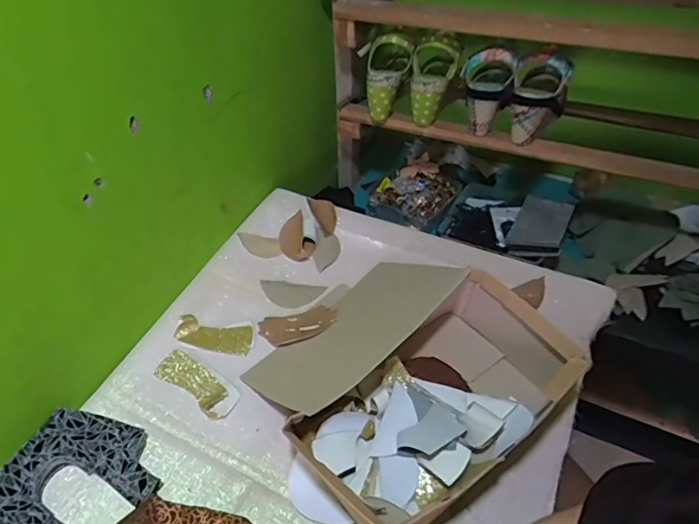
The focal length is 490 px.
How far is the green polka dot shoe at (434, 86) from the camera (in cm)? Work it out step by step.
Edge pixels: (437, 33), (426, 127)
Physical span across the view ≈ 16.6 cm
Span in pixels = √((437 - 426)² + (127 - 33)²) = 95 px
Depth = focal length · physical span / span in pixels = 490 · 16.6 / 95 = 85.6 cm
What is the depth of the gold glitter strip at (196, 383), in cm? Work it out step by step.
Edge pixels: (164, 357), (232, 410)
Physical span across the view ≈ 12.5 cm
Span in pixels = √((232 - 164)² + (410 - 357)²) = 86 px
Depth = focal length · physical span / span in pixels = 490 · 12.5 / 86 = 71.2 cm
